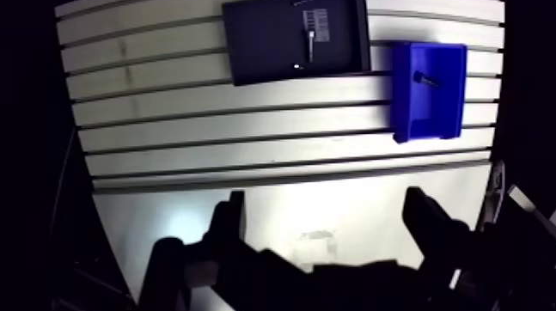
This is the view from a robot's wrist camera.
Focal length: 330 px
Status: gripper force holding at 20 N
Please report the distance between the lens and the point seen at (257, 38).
About 470mm
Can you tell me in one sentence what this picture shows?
A dark gripper reaches in from the bottom of the view towards a pale slatted surface holding a black tray and a blue bin, each with a small metal part inside.
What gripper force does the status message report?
20 N
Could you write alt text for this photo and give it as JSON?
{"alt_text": "Gripper's view of a black tray and a blue bin on a pale, slatted surface"}
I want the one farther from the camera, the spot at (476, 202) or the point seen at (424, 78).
The spot at (476, 202)
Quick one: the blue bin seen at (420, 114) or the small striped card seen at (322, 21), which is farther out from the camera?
The blue bin
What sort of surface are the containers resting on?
A pale, slatted surface
